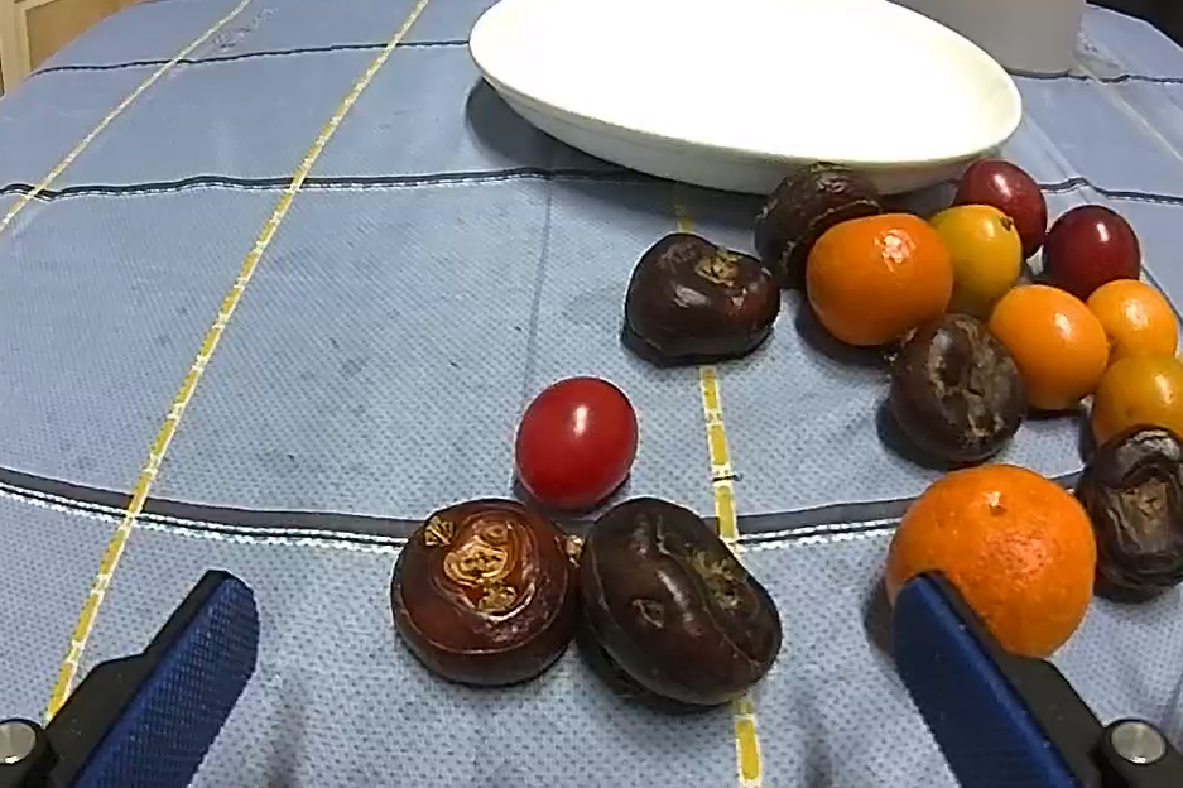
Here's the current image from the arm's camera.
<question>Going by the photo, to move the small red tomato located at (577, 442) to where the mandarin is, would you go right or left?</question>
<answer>right</answer>
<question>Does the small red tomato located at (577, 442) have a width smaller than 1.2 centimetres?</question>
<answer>no</answer>
